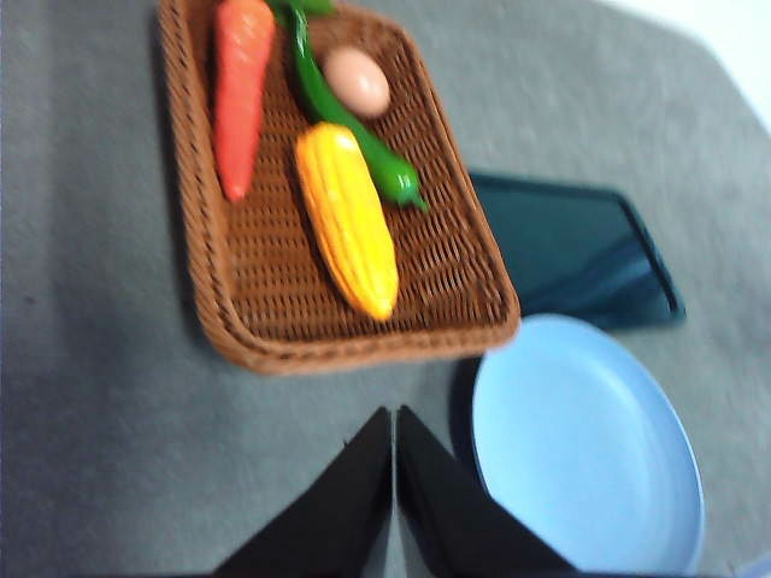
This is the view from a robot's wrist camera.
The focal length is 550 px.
Prompt: Of the two, the light-blue plate located at column 583, row 438 and the corn located at column 347, row 218, which one is farther back?
Response: the light-blue plate

Prompt: For this image, determine the depth of the small tan egg-like ball located at column 357, row 81. Answer in m. No need to be exact.
Response: 0.42 m

Prompt: Based on this photo, what's the distance between the small tan egg-like ball located at column 357, row 81 and the red-orange carrot located at column 240, row 86? Answer in m. No need to be exact.
Response: 0.10 m

Prompt: So how long's the small tan egg-like ball located at column 357, row 81? Answer in m. No need to be exact.
Response: 0.06 m

Prompt: Not the pixel distance, the real one: how far is the light-blue plate located at column 583, row 438 from the green pepper located at column 388, row 169? Answer in m. No need to be exact.
Response: 0.24 m

